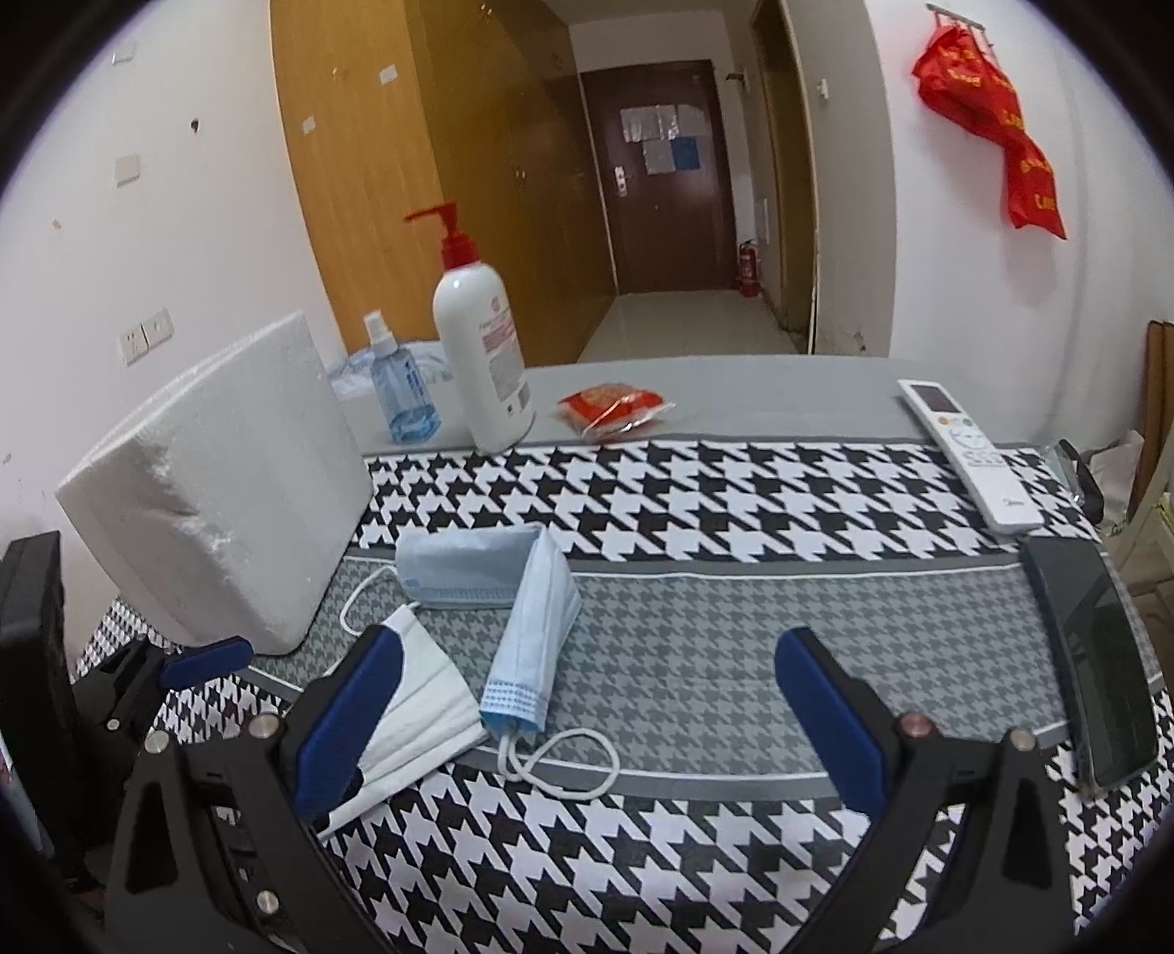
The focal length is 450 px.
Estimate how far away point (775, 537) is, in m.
0.23
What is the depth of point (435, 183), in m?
1.06
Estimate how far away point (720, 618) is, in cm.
20.2
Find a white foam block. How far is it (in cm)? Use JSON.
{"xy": [221, 505], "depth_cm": 17.5}
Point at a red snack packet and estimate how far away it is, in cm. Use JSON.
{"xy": [601, 412], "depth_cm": 33.3}
